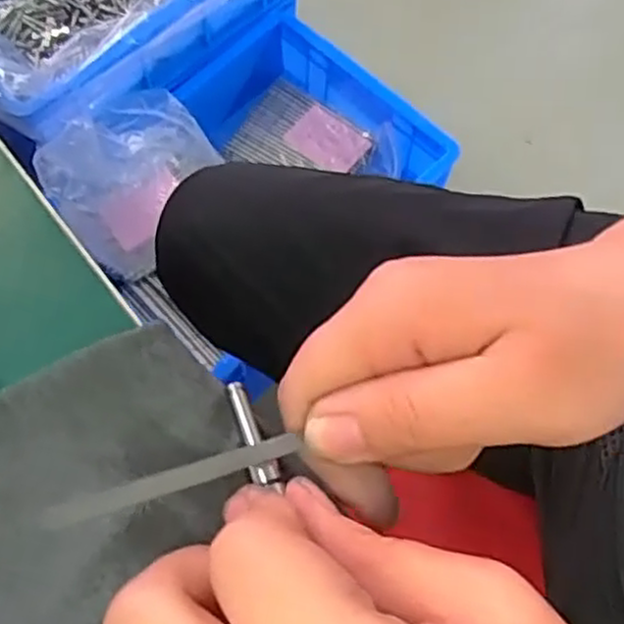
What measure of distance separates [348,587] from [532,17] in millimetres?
1628

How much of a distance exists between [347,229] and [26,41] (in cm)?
58.7

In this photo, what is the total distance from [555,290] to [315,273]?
29.4 cm

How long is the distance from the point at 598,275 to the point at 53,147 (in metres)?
0.559

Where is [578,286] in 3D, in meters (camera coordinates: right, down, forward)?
(0.068, -0.007, 0.193)

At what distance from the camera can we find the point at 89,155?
2.241 ft

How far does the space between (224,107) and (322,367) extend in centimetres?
76.9

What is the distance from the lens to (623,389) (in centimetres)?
18.3

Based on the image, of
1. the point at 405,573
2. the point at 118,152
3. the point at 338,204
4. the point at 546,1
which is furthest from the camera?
the point at 546,1

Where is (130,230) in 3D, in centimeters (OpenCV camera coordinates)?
(-19.7, -8.9, 79.1)

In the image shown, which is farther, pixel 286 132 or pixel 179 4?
pixel 286 132

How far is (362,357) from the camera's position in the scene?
19.2 cm

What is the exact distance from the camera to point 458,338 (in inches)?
7.31

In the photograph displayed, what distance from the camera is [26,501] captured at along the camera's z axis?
0.188 metres

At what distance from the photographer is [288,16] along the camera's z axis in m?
0.883

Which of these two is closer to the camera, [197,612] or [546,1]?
[197,612]

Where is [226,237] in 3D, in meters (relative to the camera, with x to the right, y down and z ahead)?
(-0.055, -0.047, 0.468)

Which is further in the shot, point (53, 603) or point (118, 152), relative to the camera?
point (118, 152)

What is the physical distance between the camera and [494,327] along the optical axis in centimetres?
18.2

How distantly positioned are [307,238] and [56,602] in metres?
0.316

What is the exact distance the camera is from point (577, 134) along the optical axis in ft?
5.476

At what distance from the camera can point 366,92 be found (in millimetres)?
851

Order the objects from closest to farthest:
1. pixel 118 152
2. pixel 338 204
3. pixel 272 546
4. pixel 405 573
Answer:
pixel 272 546 < pixel 405 573 < pixel 338 204 < pixel 118 152
